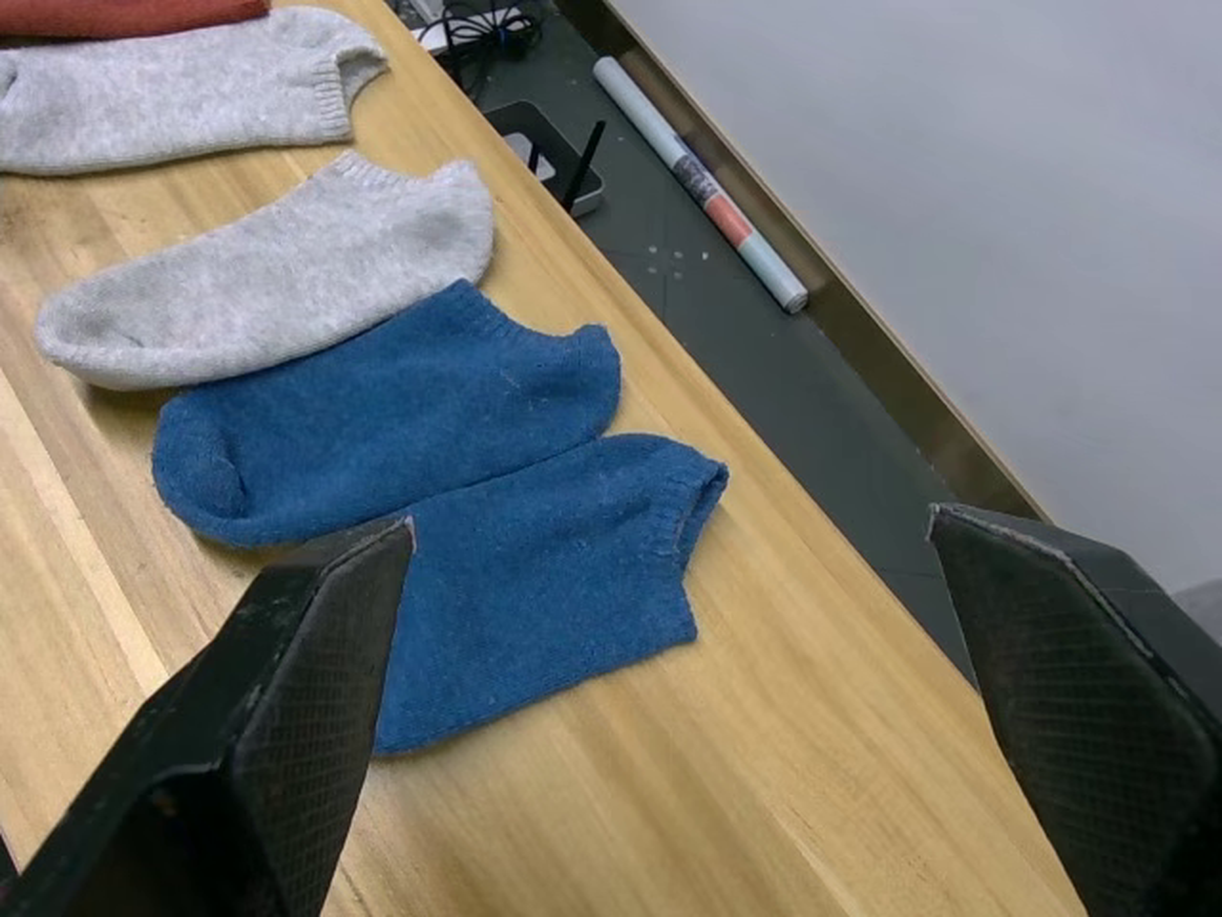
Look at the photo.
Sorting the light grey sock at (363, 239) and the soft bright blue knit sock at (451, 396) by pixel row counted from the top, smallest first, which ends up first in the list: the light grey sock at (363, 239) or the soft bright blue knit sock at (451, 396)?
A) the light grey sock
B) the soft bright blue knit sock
A
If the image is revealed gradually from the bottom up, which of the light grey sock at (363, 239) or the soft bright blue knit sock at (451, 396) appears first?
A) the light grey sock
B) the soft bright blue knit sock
B
